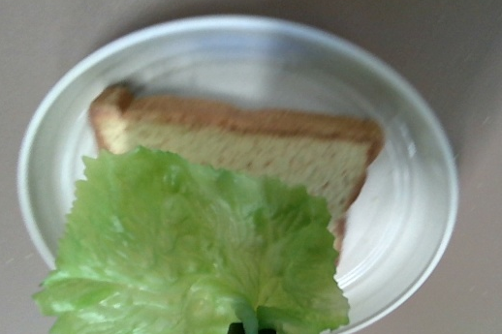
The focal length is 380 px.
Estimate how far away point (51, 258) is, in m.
0.19
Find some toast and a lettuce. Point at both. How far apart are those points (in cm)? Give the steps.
Toast: pixel (258, 144), depth ≈ 15.3 cm
Lettuce: pixel (191, 258), depth ≈ 13.4 cm
Gap across the image ≈ 4.9 cm
Depth gap = 15.3 - 13.4 = 1.9 cm
Distance = √(gap across the image² + depth gap²) = √(4.9² + 1.9²) = 5.3 cm
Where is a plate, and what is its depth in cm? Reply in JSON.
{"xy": [402, 227], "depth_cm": 19.0}
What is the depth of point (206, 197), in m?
0.13
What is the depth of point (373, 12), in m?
0.14
